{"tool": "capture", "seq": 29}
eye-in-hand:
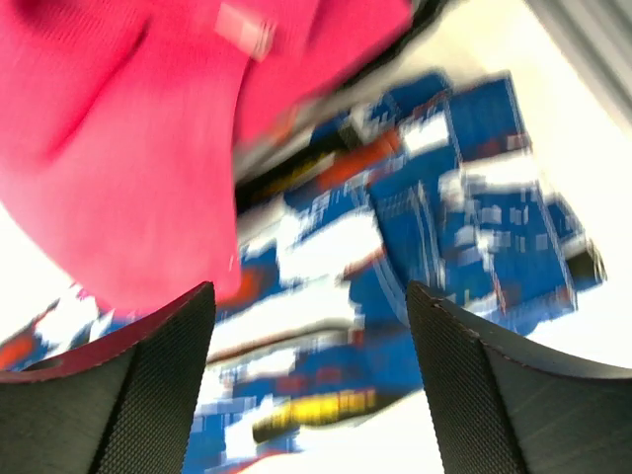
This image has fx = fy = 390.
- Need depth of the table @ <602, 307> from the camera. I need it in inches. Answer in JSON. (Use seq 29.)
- {"value_in": 9.7}
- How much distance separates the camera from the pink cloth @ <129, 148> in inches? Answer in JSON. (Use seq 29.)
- {"value_in": 6.2}
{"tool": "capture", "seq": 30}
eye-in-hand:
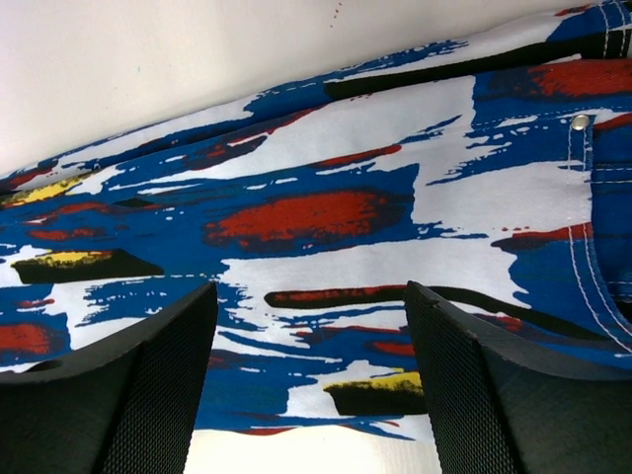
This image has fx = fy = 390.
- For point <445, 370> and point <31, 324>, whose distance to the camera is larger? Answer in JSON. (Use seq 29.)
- {"value": "point <31, 324>"}
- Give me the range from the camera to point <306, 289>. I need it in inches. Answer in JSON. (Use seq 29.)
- {"value_in": 11.5}
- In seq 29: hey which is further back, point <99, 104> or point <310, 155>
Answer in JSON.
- {"value": "point <310, 155>"}
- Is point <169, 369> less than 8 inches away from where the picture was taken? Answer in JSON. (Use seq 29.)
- {"value": true}
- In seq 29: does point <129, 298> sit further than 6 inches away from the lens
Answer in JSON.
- {"value": true}
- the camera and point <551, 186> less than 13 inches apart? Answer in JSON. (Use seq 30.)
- {"value": true}
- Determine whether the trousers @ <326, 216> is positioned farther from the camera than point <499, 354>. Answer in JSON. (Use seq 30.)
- {"value": true}
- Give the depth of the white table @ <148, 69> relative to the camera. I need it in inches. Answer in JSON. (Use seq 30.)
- {"value_in": 10.0}
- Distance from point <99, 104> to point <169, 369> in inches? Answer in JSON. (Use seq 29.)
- {"value_in": 4.2}
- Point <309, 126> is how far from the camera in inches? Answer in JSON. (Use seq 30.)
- {"value_in": 8.4}
